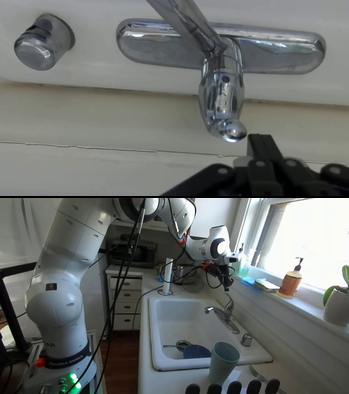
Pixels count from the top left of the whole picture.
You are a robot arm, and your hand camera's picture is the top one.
[INFO] object length the silver cap near (43, 43): 68 millimeters.
[INFO] the silver cap near (43, 43) depth value: 289 millimeters.
